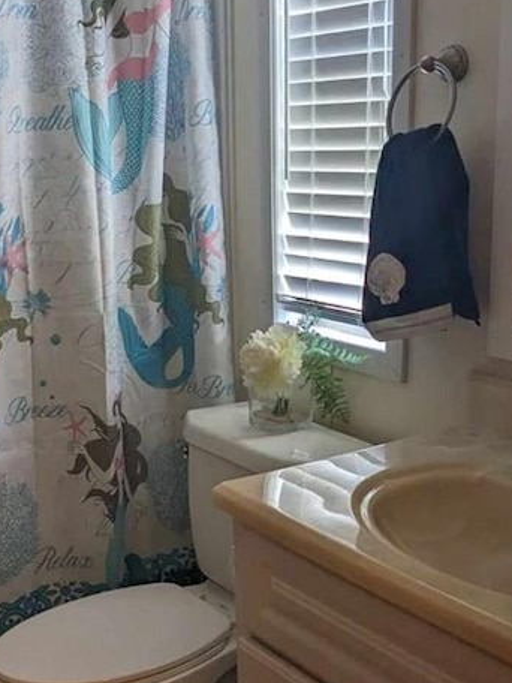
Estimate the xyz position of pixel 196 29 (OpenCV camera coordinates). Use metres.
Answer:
(-0.13, -0.67, 2.13)

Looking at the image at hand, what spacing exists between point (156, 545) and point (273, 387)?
1.97 feet

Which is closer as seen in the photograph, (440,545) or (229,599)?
(440,545)

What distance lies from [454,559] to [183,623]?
0.64 m

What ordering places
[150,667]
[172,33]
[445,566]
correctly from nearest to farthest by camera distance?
[445,566] → [150,667] → [172,33]

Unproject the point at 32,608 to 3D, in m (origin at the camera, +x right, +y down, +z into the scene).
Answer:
(-0.49, 0.59, 2.12)

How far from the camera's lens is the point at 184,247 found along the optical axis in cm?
220

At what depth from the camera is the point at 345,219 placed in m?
1.93

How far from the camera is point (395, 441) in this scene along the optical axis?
69.0 inches

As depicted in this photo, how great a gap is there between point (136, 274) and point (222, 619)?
2.49 ft

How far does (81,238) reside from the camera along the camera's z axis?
2.03 meters

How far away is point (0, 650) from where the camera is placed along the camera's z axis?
5.88 ft

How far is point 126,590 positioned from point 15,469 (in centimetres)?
35

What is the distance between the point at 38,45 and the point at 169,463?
3.13ft

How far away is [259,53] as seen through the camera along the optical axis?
206cm

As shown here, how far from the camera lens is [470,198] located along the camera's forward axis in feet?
5.44

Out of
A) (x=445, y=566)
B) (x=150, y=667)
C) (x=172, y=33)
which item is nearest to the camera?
(x=445, y=566)

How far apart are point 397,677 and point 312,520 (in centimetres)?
23

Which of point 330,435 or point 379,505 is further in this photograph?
point 330,435

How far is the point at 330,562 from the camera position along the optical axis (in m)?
1.26

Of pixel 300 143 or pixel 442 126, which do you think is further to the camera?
pixel 300 143

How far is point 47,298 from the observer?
2039 mm

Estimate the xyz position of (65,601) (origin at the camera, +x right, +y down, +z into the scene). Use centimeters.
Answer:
(-43, 58, 216)
